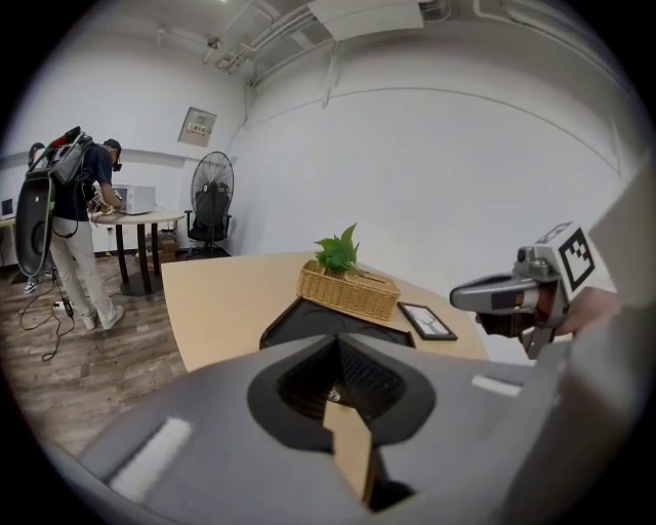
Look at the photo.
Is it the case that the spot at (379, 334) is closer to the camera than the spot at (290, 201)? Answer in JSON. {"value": true}
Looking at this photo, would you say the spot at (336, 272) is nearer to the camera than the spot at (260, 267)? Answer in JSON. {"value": true}
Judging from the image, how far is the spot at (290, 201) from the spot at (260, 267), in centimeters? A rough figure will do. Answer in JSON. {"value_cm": 101}
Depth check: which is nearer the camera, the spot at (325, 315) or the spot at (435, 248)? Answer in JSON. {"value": "spot at (325, 315)"}
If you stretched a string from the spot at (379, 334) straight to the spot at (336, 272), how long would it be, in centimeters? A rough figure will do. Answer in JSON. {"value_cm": 26}
